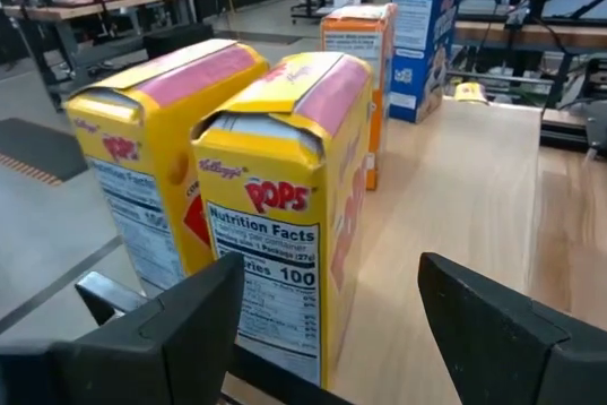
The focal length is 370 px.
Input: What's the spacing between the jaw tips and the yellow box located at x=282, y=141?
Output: Approx. 44 millimetres
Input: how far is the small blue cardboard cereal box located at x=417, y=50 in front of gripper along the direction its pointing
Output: Approx. 272 millimetres
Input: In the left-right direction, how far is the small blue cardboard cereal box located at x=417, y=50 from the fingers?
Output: Right 95 millimetres
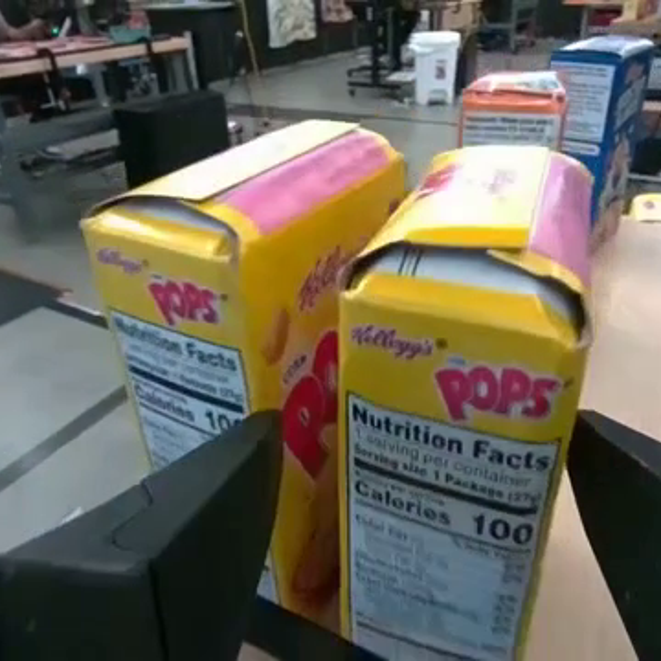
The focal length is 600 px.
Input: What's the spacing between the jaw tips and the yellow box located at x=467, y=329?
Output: Approx. 33 millimetres
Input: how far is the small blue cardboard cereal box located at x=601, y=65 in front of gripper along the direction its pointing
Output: Approx. 259 millimetres
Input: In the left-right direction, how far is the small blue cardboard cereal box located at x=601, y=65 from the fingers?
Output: Right 111 millimetres
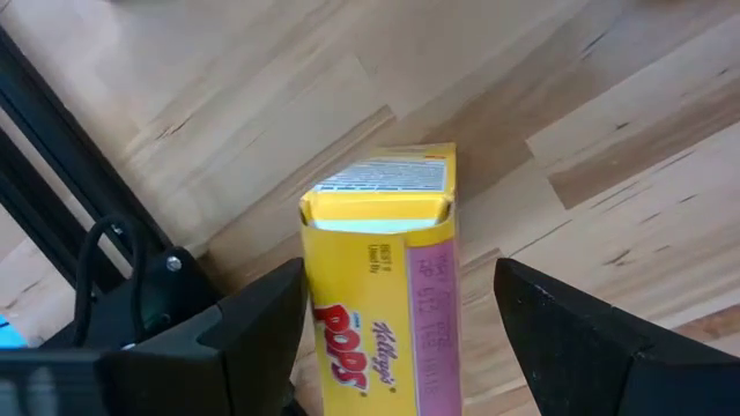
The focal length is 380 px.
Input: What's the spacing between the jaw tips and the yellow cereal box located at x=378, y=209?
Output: Approx. 30 millimetres
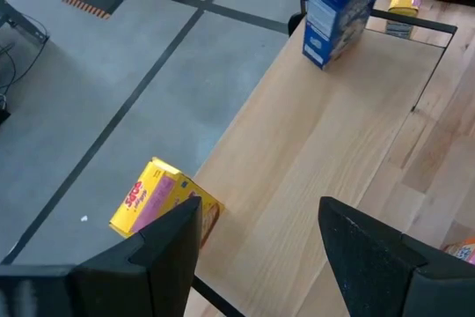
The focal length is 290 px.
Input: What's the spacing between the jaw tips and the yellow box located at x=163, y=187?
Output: Approx. 157 millimetres
